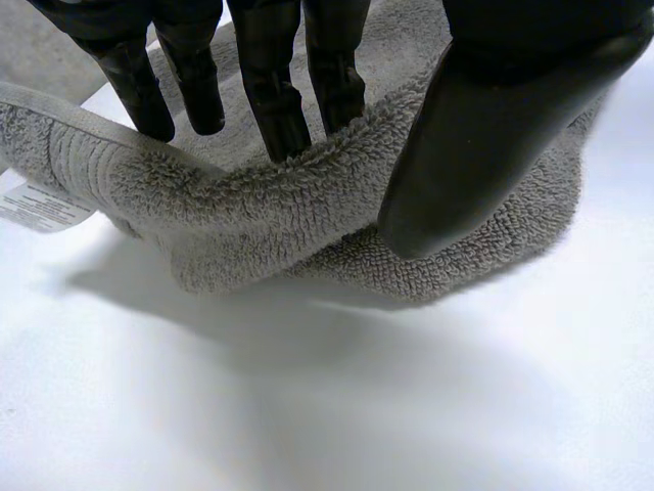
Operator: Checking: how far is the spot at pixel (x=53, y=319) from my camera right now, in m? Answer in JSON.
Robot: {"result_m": 0.310}
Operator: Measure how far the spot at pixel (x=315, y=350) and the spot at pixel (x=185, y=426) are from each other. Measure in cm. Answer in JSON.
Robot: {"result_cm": 8.9}
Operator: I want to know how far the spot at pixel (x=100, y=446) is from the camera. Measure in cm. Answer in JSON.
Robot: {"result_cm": 24.4}
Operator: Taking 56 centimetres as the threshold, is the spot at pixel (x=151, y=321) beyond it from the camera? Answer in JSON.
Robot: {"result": false}
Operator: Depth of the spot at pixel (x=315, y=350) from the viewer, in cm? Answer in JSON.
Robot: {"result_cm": 24.1}
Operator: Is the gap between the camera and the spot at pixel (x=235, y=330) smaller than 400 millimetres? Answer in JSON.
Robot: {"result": true}
